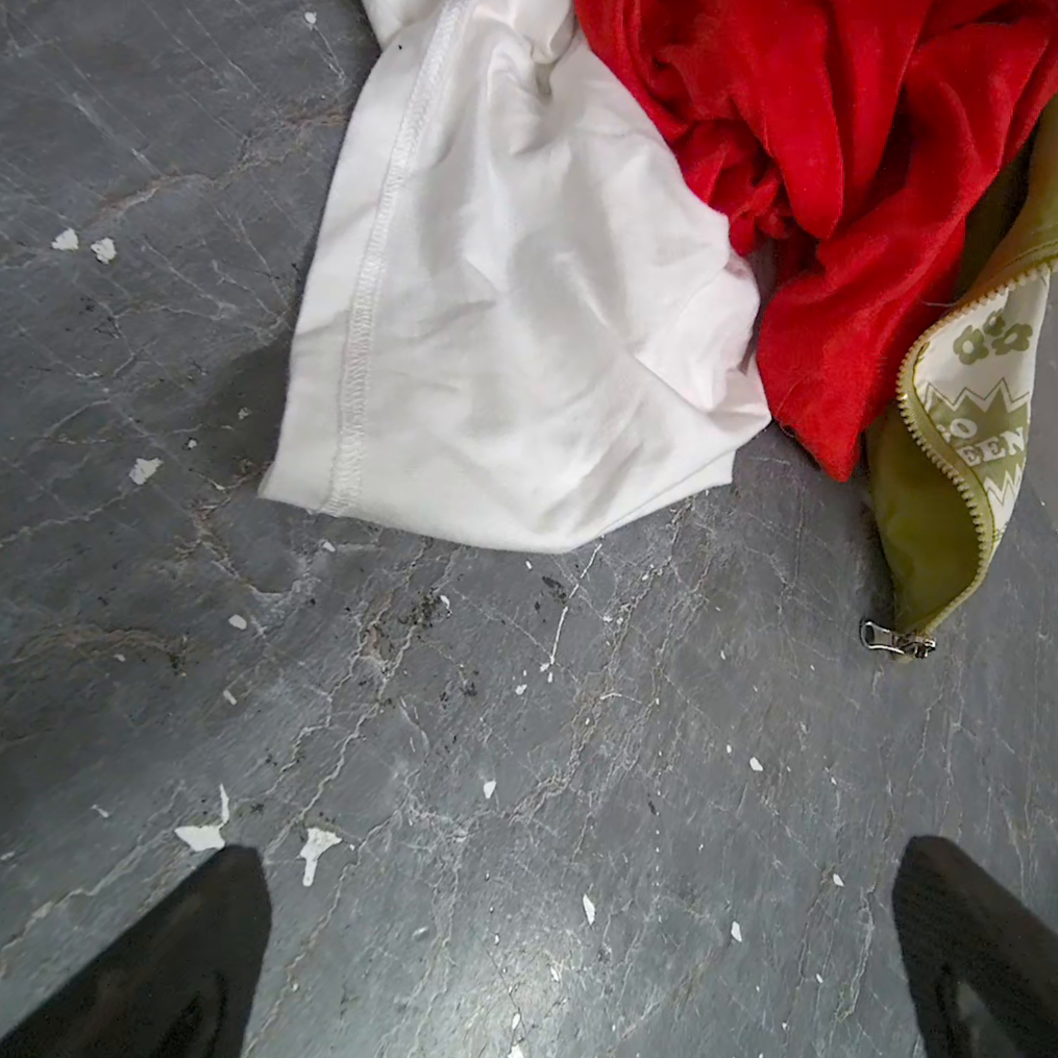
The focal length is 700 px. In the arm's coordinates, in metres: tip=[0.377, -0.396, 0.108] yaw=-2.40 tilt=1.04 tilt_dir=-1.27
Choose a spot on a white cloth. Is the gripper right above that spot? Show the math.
White cloth: pixel (521, 357)
Spot straight below the gripper: (345, 879)
Offset right in the image: about 0.027 m
Offset up in the image: about 0.132 m
Image right, in the arm's axes = (cos(yaw), sin(yaw)) = (cos(-2.40), sin(-2.40)) = (-0.737, -0.675)
Image up, in the arm's axes = (-sin(yaw), cos(yaw)) = (0.675, -0.737)
Move = offset right * image right + offset up * image up = 0.027 * (-0.737, -0.675) + 0.132 * (0.675, -0.737) = (0.069, -0.116) m
Goal = tip + move = (0.377, -0.396) + (0.069, -0.116) = (0.446, -0.512) m
Length of the move = sqrt(0.069^2 + (-0.116)^2) = 0.135 m
Lined up (within 0.02 m)? 0.135 >= 0.02, so no
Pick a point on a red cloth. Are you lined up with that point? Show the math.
Red cloth: pixel (841, 66)
Spot straight below the gripper: (345, 879)
Offset right in the image: about 0.104 m
Offset up in the image: about 0.230 m
Image right, in the arm's axes = (cos(yaw), sin(yaw)) = (cos(-2.40), sin(-2.40)) = (-0.737, -0.675)
Image up, in the arm's axes = (-sin(yaw), cos(yaw)) = (0.675, -0.737)
Move = offset right * image right + offset up * image up = 0.104 * (-0.737, -0.675) + 0.230 * (0.675, -0.737) = (0.079, -0.240) m
Goal = tip + move = (0.377, -0.396) + (0.079, -0.240) = (0.456, -0.636) m
Length of the move = sqrt(0.079^2 + (-0.240)^2) = 0.253 m
Lined up (within 0.02 m)? 0.253 >= 0.02, so no
